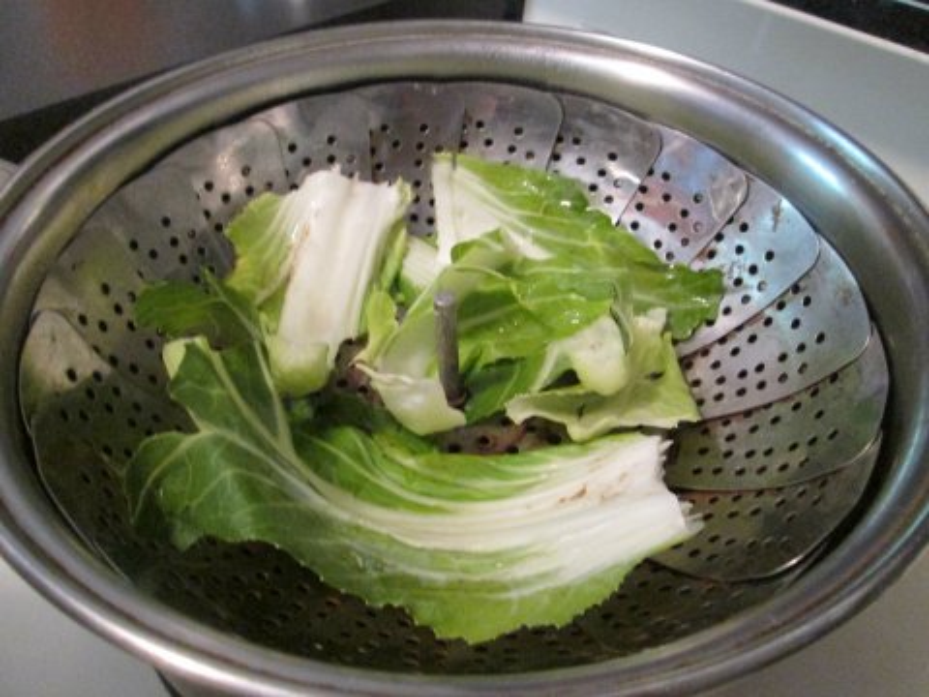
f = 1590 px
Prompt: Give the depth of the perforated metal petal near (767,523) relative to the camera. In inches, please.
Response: 15.2 inches

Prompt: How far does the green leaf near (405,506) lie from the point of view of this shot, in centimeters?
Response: 39.8 centimeters

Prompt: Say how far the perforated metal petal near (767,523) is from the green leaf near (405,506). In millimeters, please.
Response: 89 millimeters

